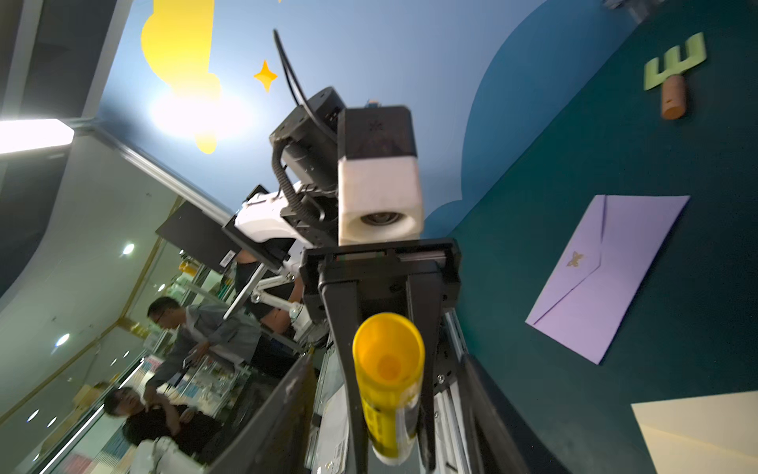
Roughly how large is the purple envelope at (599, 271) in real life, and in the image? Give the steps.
Real size ≈ 21.3 cm
Opposite edges: (561, 343), (641, 196)
Size in pixels = sqrt((641 - 561)^2 + (343 - 196)^2) = 167 px
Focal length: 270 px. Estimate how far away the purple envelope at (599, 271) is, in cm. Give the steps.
Depth = focal length * real size / size in pixels = 270 * 21.3 / 167 = 34.4 cm
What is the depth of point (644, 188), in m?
0.359
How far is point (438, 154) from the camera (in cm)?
68.6
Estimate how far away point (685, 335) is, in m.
0.252
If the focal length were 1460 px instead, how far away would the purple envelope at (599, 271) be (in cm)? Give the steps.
Depth = focal length * real size / size in pixels = 1460 * 21.3 / 167 = 186.2 cm
